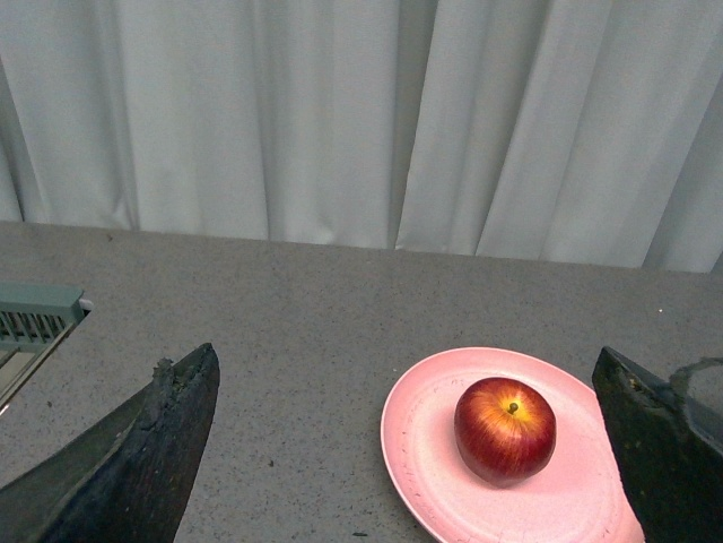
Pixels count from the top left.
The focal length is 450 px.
How far are you from the apple @ column 505, row 424? Measure from the fingertips. Reply in plain English.
Close to 28.2 cm.
How far are you from the plate @ column 573, row 502? Measure from the fingertips. Reply in plain English.
Close to 35.5 cm.
